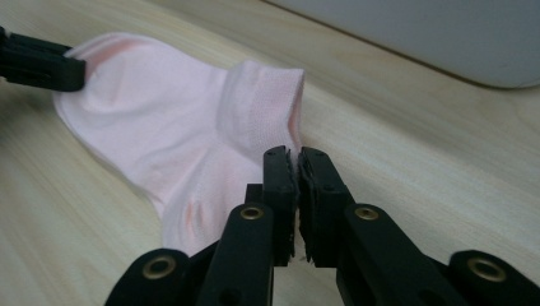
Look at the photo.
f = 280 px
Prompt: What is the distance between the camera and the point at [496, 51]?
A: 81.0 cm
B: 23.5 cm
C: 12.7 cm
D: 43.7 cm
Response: C

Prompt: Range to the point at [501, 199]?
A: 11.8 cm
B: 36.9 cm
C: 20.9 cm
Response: A

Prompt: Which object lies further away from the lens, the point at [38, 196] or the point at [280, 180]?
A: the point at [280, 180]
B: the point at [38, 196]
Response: B

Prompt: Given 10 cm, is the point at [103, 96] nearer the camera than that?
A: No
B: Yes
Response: A

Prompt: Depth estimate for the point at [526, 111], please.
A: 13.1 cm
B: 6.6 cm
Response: A

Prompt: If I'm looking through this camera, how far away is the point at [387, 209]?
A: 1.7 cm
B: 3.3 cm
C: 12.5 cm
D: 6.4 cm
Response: C

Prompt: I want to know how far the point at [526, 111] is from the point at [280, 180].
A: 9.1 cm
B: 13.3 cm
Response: B

